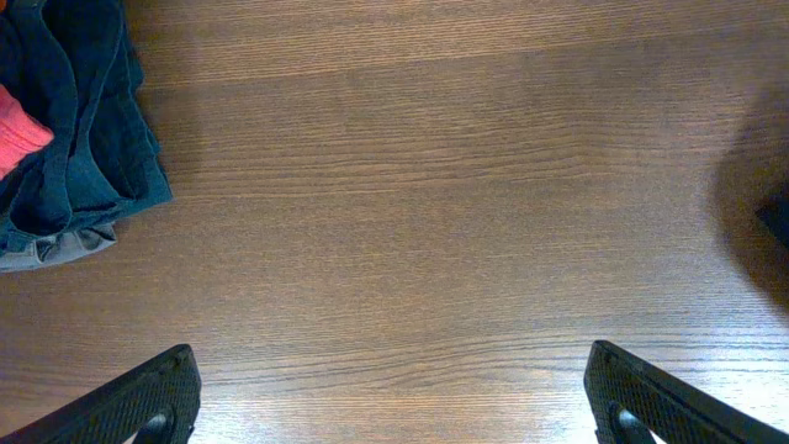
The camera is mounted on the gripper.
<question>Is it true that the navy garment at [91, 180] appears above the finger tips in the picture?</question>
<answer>Yes</answer>
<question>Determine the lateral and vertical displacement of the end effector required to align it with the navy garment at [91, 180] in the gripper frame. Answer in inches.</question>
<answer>Left by 8.9 inches / down by 1.1 inches</answer>
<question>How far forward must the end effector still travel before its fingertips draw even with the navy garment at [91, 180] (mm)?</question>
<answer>207 millimetres</answer>
